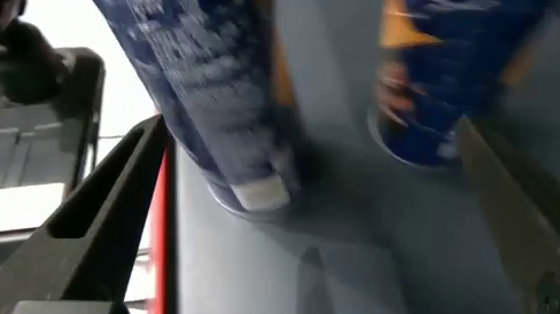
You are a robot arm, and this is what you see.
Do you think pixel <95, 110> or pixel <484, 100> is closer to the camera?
pixel <484, 100>
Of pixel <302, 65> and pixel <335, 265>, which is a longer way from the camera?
pixel <302, 65>
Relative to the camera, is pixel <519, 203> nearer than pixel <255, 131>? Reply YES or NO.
YES
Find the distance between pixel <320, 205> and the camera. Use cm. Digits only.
20.0
